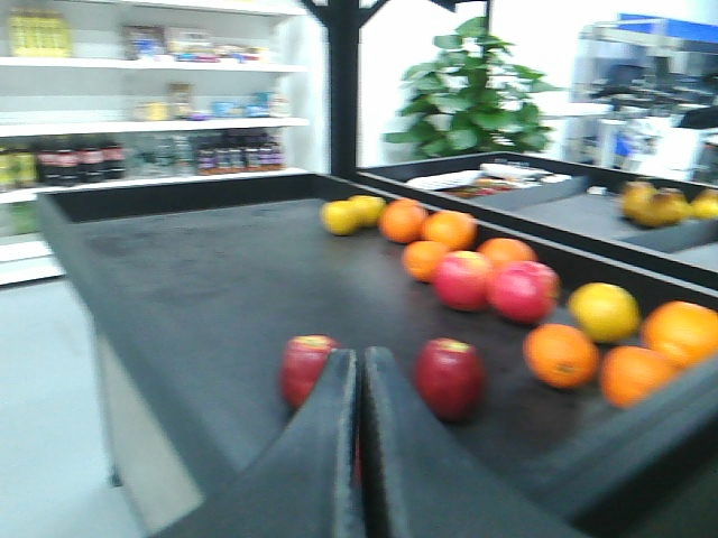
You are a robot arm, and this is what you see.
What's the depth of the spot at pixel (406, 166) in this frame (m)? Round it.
1.8 meters

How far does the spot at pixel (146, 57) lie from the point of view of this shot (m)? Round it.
2.8 meters

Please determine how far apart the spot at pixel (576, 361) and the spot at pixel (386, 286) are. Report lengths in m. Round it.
0.4 meters

